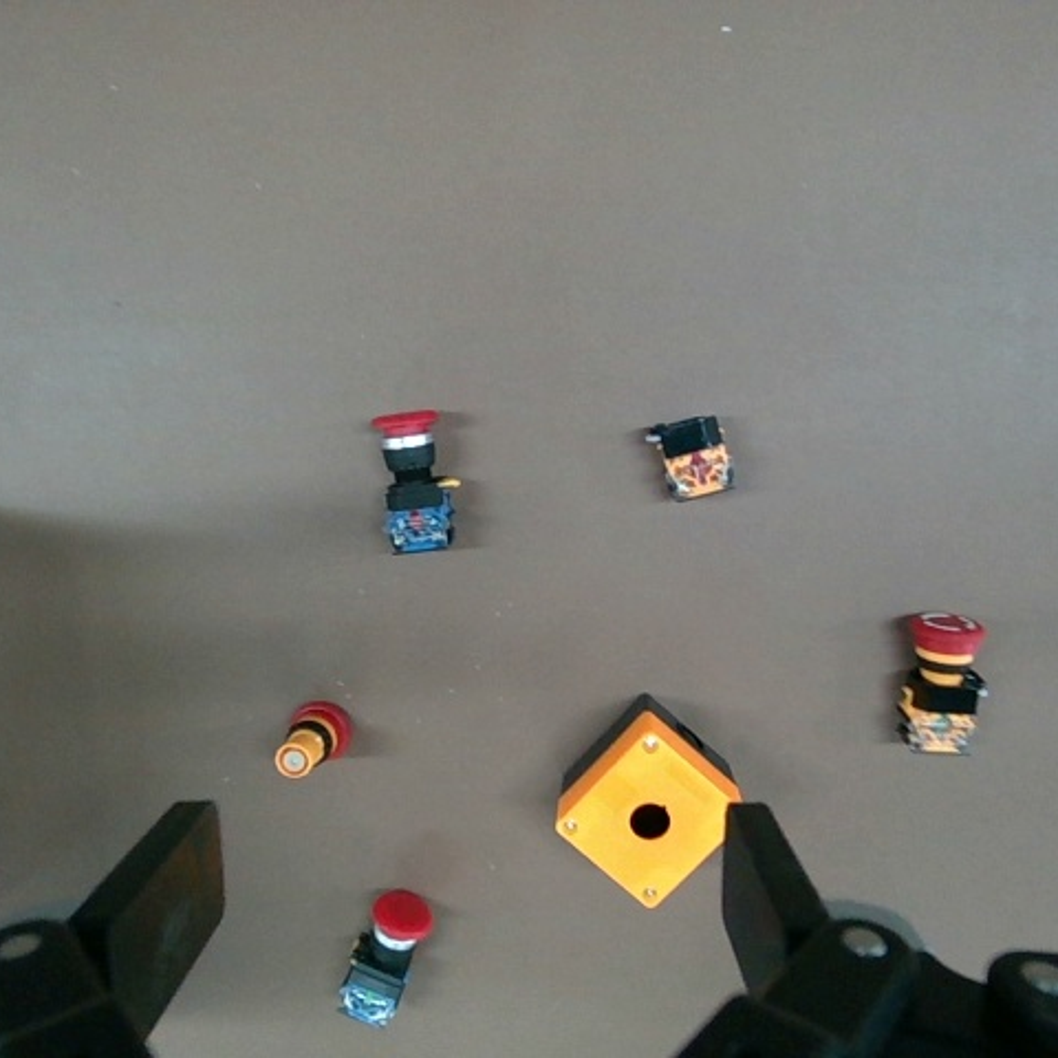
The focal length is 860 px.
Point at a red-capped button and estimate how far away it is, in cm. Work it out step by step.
Position in the image: (384, 951)
Endpoints: (358, 1018), (412, 893)
Span in pixels = √((412 − 358)² + (1018 − 893)²) = 136 px
Physical span ≈ 8.2 cm
Distance = focal length × physical span / span in pixels = 860 × 8.2 / 136 = 51.9 cm
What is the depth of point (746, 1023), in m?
0.09
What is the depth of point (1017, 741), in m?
0.50
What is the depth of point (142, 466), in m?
0.52
